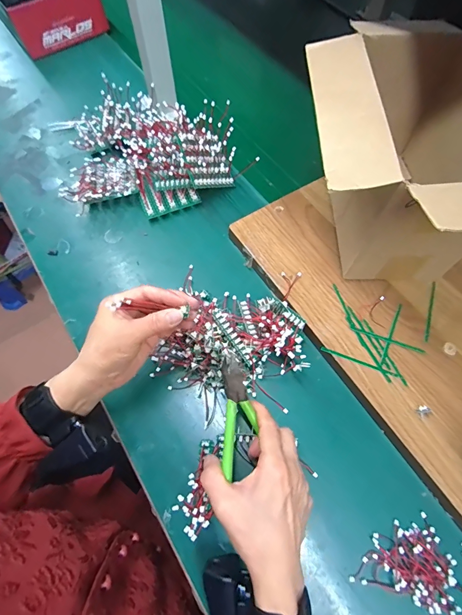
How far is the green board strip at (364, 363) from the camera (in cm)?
39.3
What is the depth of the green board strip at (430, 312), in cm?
41.8
